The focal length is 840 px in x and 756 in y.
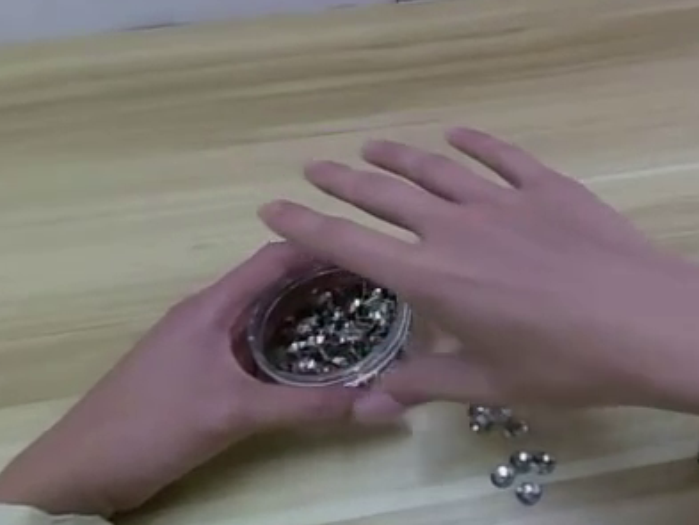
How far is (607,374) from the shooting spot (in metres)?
0.26

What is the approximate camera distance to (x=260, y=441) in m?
0.41

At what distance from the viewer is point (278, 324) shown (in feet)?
1.44

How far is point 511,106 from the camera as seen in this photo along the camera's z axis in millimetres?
481

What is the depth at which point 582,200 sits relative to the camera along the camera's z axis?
292 mm

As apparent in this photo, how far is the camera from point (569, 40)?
50.0 cm

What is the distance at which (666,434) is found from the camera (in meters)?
0.36
